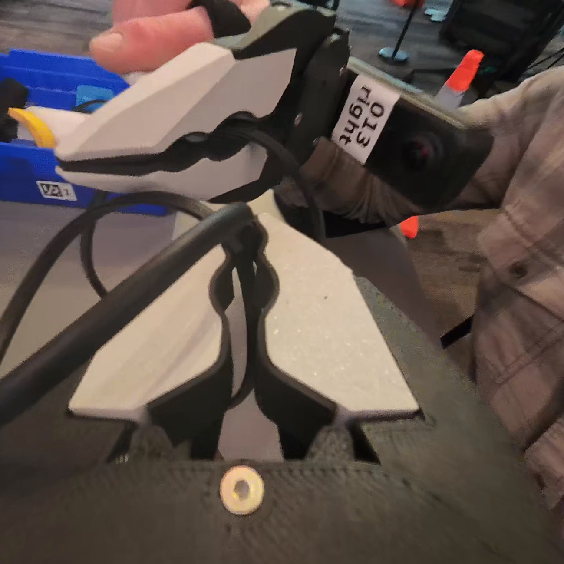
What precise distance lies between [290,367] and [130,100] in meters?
0.09

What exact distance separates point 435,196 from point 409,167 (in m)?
0.02

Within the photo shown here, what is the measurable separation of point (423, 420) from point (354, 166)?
370mm

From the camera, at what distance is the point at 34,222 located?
0.40 m

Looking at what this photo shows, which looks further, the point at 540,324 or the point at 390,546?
the point at 540,324

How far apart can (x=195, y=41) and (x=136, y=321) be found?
0.373ft

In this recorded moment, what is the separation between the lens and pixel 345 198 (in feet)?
1.41

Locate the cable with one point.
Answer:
[80, 335]

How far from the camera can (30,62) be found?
1.433ft

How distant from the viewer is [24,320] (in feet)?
1.10

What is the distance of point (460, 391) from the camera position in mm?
73

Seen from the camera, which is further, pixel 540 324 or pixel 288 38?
pixel 540 324

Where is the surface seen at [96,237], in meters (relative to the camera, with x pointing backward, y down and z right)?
(-0.408, -0.056, -0.231)

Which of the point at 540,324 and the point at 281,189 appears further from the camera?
the point at 281,189

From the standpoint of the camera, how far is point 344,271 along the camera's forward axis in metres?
0.10

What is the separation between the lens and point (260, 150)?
0.16 meters

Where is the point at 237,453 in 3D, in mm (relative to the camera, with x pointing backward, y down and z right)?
(-325, 149, -42)

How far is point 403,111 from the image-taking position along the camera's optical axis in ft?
0.57
